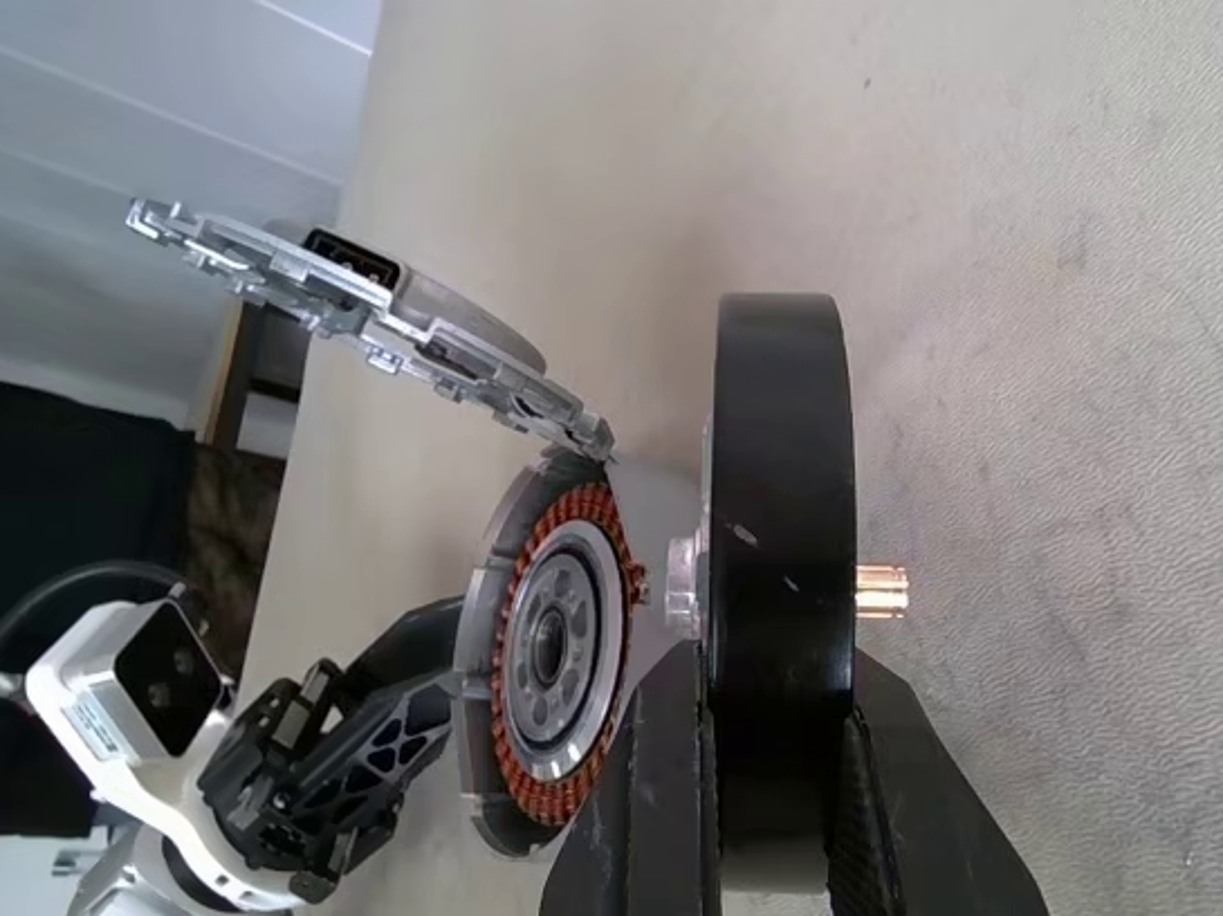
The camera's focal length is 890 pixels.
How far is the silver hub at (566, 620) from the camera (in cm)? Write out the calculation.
Actual span: about 6.0 cm
Edge pixels: (544, 780), (580, 522)
Span in the image = sqrt((580 - 544)^2 + (780 - 522)^2) = 260 px
Distance = focal length * actual span / span in the image = 890 * 6.0 / 260 = 20.5 cm
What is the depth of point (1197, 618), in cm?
11.7
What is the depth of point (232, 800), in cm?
26.8
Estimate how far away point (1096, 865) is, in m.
0.121
